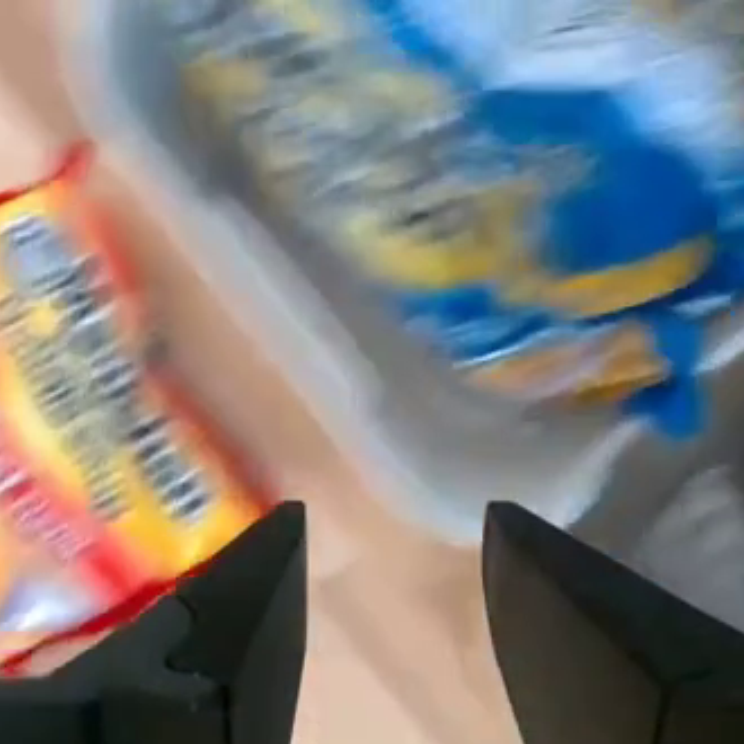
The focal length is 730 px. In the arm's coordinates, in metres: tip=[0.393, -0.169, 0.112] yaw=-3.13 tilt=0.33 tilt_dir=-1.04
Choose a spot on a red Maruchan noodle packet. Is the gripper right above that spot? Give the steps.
Red Maruchan noodle packet: at (16, 429)
Going straight down, the gripper lands at: (421, 443)
Error right in the image ≈ -0.113 m
Error up in the image ≈ 0.005 m
Image right, in the arm's axes = (cos(yaw), sin(yaw)) = (cos(-3.13), sin(-3.13)) = (-1.000, -0.012)
Image up, in the arm's axes = (-sin(yaw), cos(yaw)) = (0.012, -1.000)
Move = error right × image right + error up × image up = -0.113 × (-1.000, -0.012) + 0.005 × (0.012, -1.000) = (0.113, -0.004) m
Goal = tip + move = (0.393, -0.169) + (0.113, -0.004) = (0.506, -0.173) m
Length of the move = √(0.113² + (-0.004)²) = 0.113 m
Lined up (within 0.02 m)? 0.113 ≥ 0.02, so no
